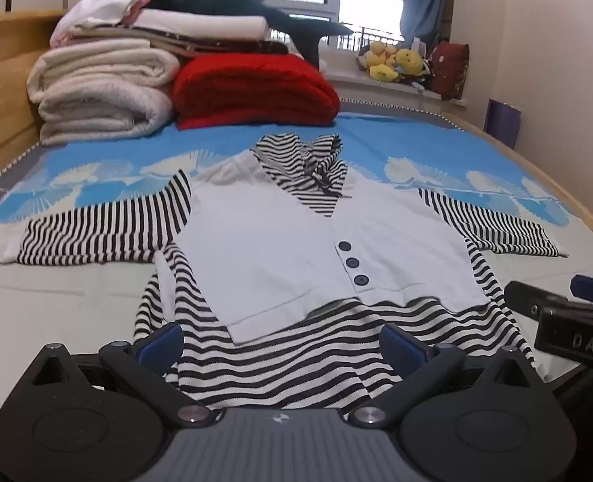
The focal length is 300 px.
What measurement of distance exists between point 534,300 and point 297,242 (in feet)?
1.187

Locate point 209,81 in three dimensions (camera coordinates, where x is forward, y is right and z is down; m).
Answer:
(0.837, -0.271, -0.513)

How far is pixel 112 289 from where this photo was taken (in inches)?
14.00

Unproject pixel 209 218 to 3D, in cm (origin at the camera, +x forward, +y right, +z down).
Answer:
(49.5, -14.8, -3.8)

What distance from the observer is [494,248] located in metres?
0.504

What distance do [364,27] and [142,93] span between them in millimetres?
1984

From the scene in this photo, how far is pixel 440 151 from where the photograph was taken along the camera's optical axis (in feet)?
3.194

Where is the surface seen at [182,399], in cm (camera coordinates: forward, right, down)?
(6.2, -2.7, 3.8)

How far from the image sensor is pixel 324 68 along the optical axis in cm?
138.7

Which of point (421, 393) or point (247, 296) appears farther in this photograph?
point (247, 296)

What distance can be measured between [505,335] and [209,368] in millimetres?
366

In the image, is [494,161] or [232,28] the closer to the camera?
[232,28]

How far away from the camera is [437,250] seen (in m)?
0.481

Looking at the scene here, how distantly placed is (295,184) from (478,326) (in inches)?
17.27

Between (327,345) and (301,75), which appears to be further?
(301,75)

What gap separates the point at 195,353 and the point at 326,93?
947mm

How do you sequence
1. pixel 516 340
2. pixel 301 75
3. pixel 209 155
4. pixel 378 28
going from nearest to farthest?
pixel 516 340, pixel 209 155, pixel 301 75, pixel 378 28

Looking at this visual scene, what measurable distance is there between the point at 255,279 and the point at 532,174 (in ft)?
3.999

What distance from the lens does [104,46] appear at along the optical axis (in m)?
0.714

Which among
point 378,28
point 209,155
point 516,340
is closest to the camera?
point 516,340

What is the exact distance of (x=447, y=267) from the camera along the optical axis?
0.447 m

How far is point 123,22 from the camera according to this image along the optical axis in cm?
71.9

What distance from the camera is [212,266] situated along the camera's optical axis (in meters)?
0.402
